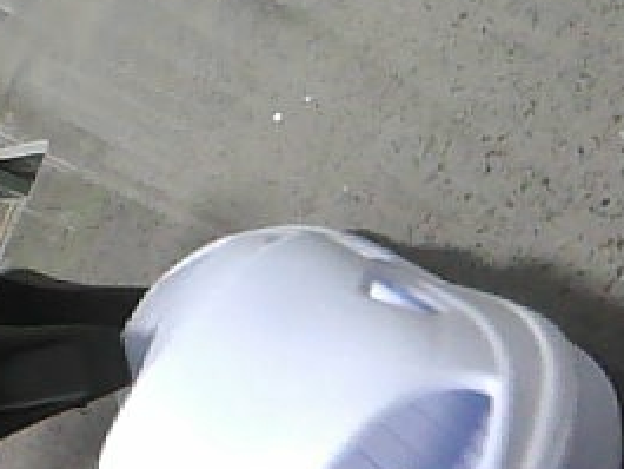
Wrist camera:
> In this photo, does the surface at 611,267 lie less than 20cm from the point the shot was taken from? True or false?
false
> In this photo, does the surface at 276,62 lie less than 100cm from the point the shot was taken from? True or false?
true
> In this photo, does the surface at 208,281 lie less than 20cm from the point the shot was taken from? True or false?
false
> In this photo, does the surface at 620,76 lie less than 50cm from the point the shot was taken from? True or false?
true
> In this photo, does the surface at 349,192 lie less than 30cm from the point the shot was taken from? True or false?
false
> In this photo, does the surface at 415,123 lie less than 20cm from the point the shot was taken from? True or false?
false
